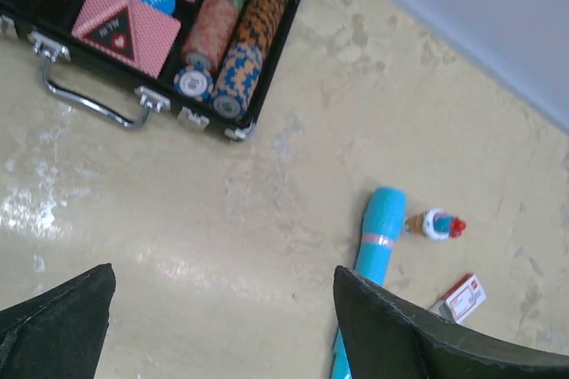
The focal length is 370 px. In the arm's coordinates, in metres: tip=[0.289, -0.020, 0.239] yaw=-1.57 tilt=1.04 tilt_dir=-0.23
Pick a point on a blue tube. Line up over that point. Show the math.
Blue tube: pixel (384, 214)
Going straight down, the gripper lands at: (146, 269)
Offset right in the picture ≈ 0.259 m
Offset up in the picture ≈ 0.065 m
Picture right, in the arm's axes = (cos(yaw), sin(yaw)) = (cos(-1.57), sin(-1.57)) = (0.001, -1.000)
Picture up, in the arm's axes = (-sin(yaw), cos(yaw)) = (1.000, 0.001)
Move = offset right × picture right + offset up × picture up = 0.259 × (0.001, -1.000) + 0.065 × (1.000, 0.001) = (0.065, -0.259) m
Target = tip + move = (0.289, -0.020) + (0.065, -0.259) = (0.354, -0.279) m
Length of the move = √(0.065² + (-0.259)²) = 0.267 m
Lined up to begin with (within 0.02 m)? 0.267 ≥ 0.02, so no
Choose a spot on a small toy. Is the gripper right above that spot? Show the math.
Small toy: pixel (433, 224)
Going straight down, the gripper lands at: (146, 269)
Offset right in the picture ≈ 0.319 m
Offset up in the picture ≈ 0.055 m
Picture right, in the arm's axes = (cos(yaw), sin(yaw)) = (cos(-1.57), sin(-1.57)) = (0.001, -1.000)
Picture up, in the arm's axes = (-sin(yaw), cos(yaw)) = (1.000, 0.001)
Move = offset right × picture right + offset up × picture up = 0.319 × (0.001, -1.000) + 0.055 × (1.000, 0.001) = (0.055, -0.319) m
Target = tip + move = (0.289, -0.020) + (0.055, -0.319) = (0.344, -0.339) m
Length of the move = √(0.055² + (-0.319)²) = 0.324 m
Lined up (within 0.02 m)? 0.324 ≥ 0.02, so no
